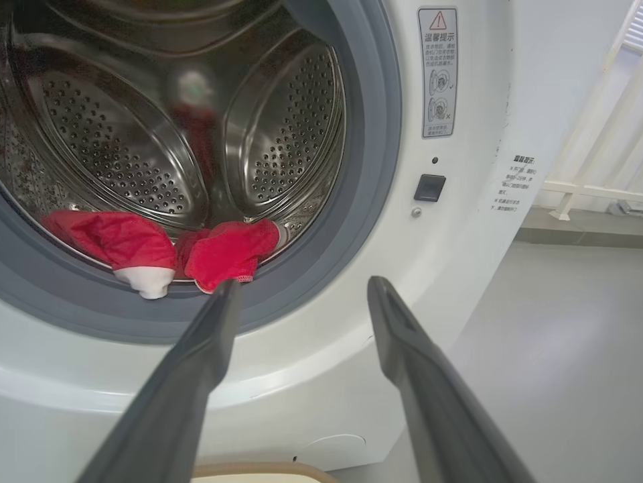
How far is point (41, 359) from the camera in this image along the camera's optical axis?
267 millimetres

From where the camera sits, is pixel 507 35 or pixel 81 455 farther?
pixel 81 455

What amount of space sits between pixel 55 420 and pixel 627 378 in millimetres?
1151

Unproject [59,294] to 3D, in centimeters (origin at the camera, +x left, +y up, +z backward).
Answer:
(21.2, -4.3, -24.9)

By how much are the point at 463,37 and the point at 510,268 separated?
3.681 ft

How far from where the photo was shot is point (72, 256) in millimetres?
295

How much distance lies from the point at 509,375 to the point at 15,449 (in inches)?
34.45

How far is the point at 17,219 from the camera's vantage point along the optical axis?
0.258m

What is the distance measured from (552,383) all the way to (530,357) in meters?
0.073

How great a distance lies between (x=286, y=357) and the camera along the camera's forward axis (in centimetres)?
34.6

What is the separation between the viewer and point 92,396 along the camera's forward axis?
298mm

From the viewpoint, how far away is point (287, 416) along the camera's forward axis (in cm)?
37.9

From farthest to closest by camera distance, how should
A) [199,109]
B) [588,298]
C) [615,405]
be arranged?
[588,298] > [615,405] > [199,109]

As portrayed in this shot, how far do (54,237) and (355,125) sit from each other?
295 mm

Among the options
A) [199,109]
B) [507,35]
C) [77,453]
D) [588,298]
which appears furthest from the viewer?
[588,298]

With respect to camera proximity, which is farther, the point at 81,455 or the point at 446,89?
the point at 81,455

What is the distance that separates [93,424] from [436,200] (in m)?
0.387

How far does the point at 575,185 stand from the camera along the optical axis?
4.530 feet

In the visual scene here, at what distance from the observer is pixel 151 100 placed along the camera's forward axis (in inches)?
18.12

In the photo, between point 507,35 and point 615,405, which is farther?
point 615,405

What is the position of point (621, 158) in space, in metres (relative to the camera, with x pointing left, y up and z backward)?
(-1.253, 0.346, -1.387)

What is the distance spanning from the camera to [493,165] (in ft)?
0.838

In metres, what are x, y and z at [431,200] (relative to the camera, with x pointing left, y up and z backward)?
(-0.091, 0.033, -0.280)
